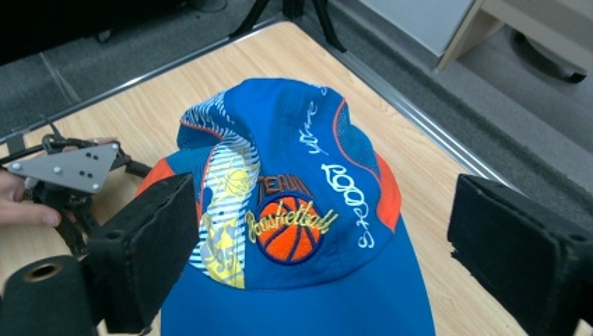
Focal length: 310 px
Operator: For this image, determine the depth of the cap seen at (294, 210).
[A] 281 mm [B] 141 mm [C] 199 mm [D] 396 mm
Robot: B
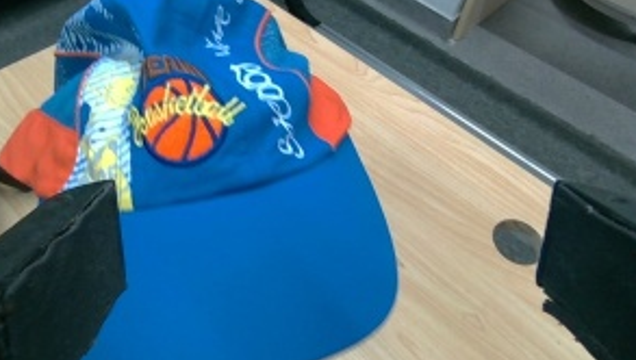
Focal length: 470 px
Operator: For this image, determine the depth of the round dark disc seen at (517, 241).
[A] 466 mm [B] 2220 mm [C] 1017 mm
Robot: A
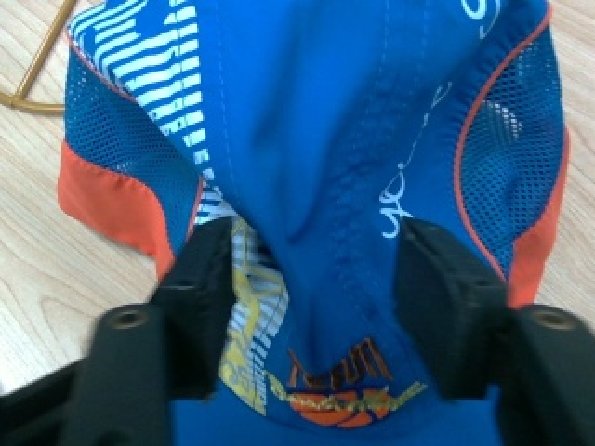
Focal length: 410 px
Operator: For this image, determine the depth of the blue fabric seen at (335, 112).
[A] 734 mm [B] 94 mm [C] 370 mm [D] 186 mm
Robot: B
